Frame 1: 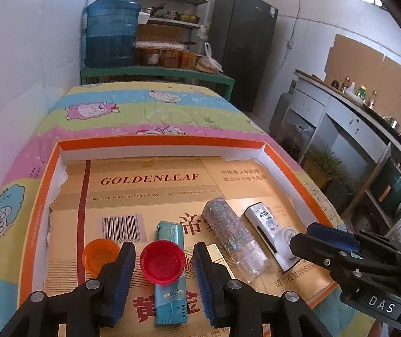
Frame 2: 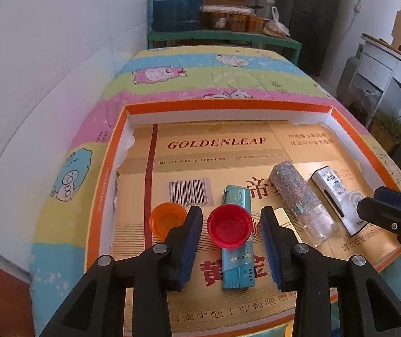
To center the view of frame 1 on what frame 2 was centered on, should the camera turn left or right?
left
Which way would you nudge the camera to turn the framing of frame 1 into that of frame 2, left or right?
left
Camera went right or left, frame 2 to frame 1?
right
